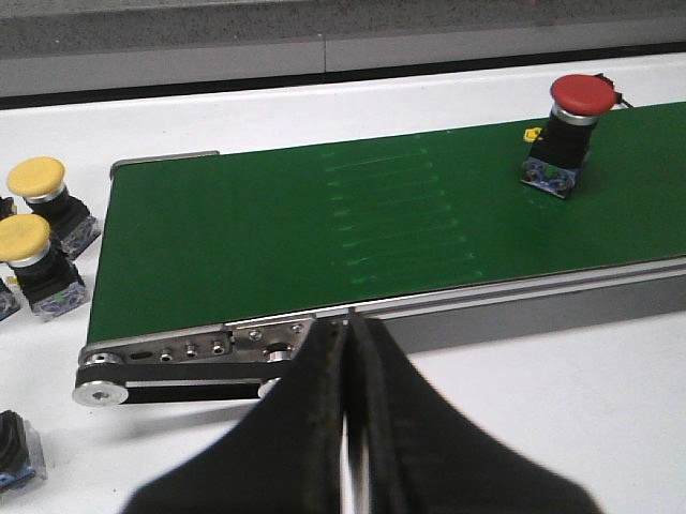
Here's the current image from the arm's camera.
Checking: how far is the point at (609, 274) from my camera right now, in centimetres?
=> Estimated at 33.3 cm.
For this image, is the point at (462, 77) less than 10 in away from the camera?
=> No
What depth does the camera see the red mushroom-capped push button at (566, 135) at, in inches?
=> 13.2 in or so.
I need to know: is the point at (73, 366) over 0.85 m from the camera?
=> No
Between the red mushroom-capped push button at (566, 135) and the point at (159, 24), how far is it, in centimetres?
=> 38.4 cm or so.
